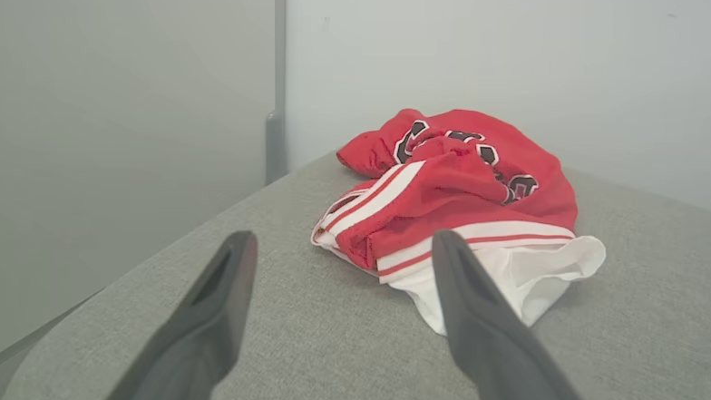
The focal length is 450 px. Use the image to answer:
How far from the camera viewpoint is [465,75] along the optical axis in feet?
2.35

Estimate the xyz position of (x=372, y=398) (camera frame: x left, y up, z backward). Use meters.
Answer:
(-0.009, -0.105, -0.231)

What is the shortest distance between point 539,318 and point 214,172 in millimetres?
706

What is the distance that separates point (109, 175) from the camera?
0.66 meters

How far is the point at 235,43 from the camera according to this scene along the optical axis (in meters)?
0.78

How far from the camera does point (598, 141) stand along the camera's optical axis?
0.64 m

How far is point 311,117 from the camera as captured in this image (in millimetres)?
933

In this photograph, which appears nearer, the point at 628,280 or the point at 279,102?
the point at 628,280

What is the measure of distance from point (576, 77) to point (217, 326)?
0.67 meters

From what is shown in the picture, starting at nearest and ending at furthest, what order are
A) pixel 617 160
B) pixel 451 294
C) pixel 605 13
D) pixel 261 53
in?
pixel 451 294
pixel 605 13
pixel 617 160
pixel 261 53

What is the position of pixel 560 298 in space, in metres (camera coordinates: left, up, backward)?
(-0.137, -0.067, -0.294)

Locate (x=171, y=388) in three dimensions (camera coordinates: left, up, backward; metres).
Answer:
(0.028, -0.029, -0.066)

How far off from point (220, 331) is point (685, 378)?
0.908 feet

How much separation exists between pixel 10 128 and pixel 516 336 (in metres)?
0.64

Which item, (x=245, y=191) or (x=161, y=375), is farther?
(x=245, y=191)

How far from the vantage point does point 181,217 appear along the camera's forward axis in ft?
2.69

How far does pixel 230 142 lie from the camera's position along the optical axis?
864 millimetres

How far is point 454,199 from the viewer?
0.31 metres

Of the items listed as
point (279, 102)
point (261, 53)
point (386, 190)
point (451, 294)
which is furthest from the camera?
point (279, 102)

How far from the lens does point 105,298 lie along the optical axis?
0.32 metres

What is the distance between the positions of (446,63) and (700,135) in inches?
14.54

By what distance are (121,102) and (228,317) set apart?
2.171 ft
